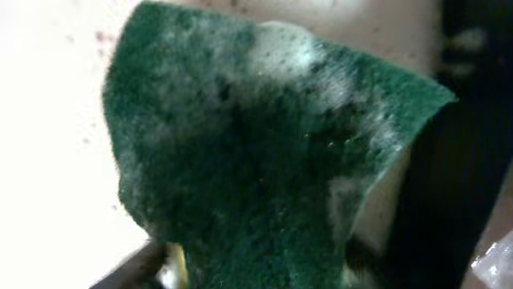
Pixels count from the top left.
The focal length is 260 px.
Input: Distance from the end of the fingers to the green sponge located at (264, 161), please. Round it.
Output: about 3 centimeters
